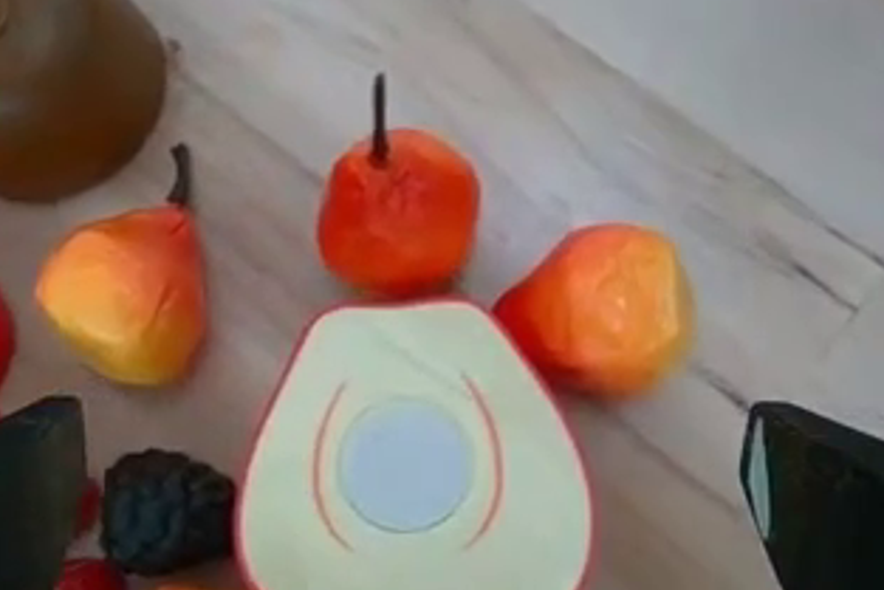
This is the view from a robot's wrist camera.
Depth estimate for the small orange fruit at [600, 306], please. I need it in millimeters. 146 millimeters
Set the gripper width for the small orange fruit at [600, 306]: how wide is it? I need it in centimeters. 2.9 centimeters
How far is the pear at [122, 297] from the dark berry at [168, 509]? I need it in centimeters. 3.8 centimeters
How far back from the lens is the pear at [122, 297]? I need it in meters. 0.160 meters
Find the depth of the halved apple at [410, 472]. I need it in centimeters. 14.6 centimeters
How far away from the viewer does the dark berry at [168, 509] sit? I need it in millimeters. 159 millimeters
